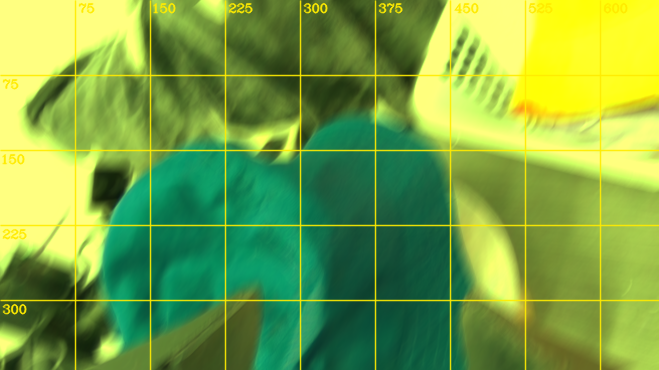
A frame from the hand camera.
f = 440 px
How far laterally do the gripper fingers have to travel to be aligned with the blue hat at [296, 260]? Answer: left by 2.8 cm
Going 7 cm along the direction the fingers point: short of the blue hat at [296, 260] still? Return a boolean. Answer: false
